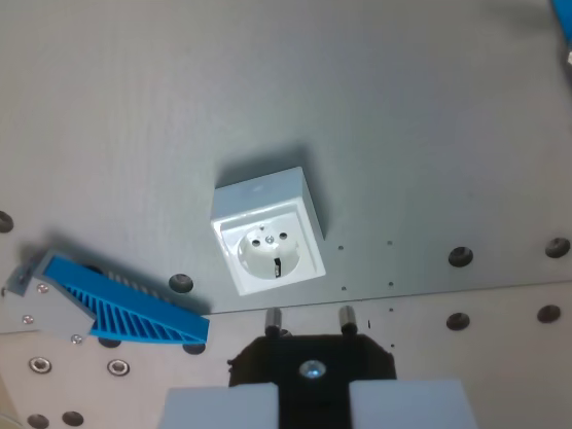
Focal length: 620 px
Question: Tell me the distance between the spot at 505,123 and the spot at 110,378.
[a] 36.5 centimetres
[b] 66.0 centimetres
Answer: [a]

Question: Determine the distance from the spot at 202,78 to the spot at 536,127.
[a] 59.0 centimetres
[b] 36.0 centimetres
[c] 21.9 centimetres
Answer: [c]

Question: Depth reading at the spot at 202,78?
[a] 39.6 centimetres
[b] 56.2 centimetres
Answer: [a]

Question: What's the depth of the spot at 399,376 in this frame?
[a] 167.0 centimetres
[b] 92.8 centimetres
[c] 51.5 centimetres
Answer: [c]

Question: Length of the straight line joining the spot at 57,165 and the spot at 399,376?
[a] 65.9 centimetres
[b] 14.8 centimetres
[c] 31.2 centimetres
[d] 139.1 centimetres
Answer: [c]

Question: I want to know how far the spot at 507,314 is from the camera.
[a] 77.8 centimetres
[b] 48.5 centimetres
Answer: [b]

